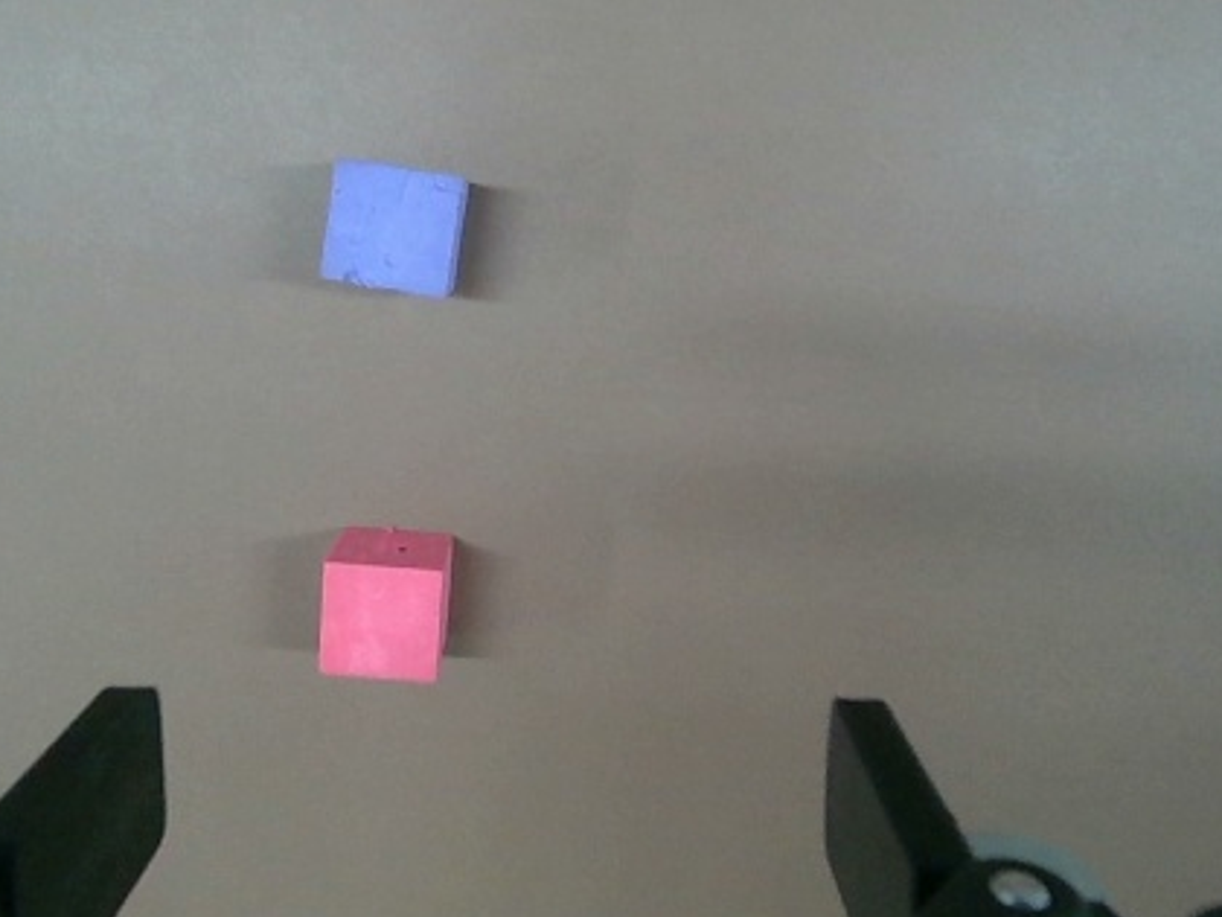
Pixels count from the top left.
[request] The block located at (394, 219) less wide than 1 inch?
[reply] no
